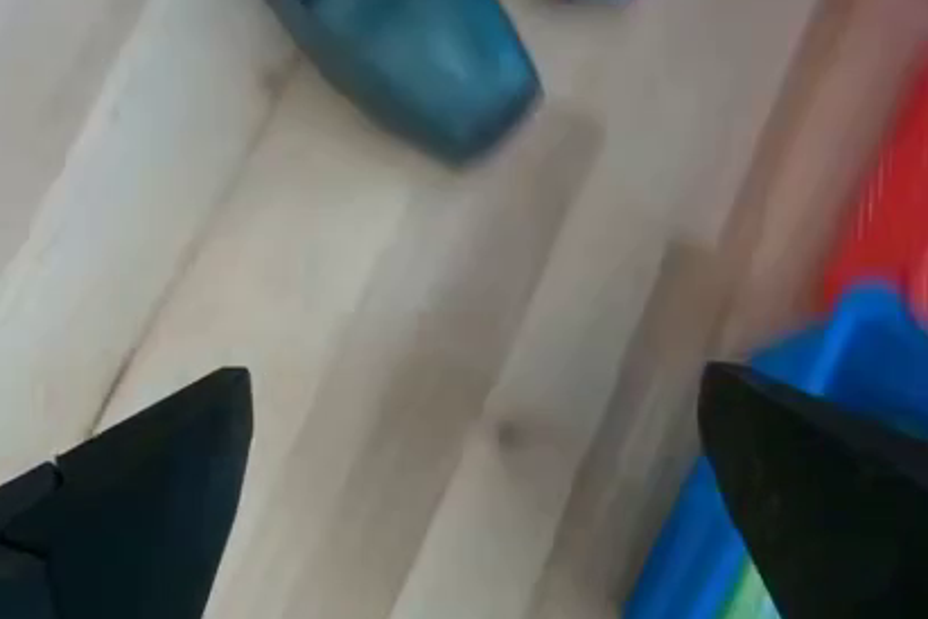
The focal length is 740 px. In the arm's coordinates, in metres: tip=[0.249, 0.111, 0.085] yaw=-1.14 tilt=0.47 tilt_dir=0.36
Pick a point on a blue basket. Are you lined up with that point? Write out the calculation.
Blue basket: at (676, 583)
Going straight down, the gripper lands at: (448, 385)
Error right in the image ~ 0.051 m
Error up in the image ~ -0.045 m
Image right, in the arm's axes = (cos(yaw), sin(yaw)) = (cos(-1.14), sin(-1.14)) = (0.418, -0.909)
Image up, in the arm's axes = (-sin(yaw), cos(yaw)) = (0.909, 0.418)
Move = error right * image right + error up * image up = 0.051 * (0.418, -0.909) + (-0.045) * (0.909, 0.418) = (-0.020, -0.065) m
New position = tip + move = (0.249, 0.111) + (-0.020, -0.065) = (0.229, 0.046) m
Distance to move = sqrt((-0.020)**2 + (-0.065)**2) = 0.068 m
Lined up (within 0.02 m)? 0.068 >= 0.02, so no
